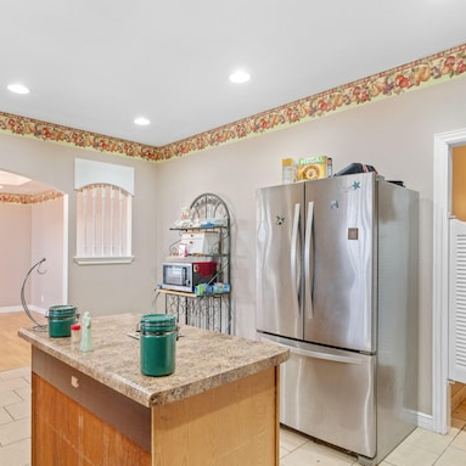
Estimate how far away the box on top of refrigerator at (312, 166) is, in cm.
306.8
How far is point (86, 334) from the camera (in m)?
1.606
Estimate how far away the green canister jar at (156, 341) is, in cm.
127.1
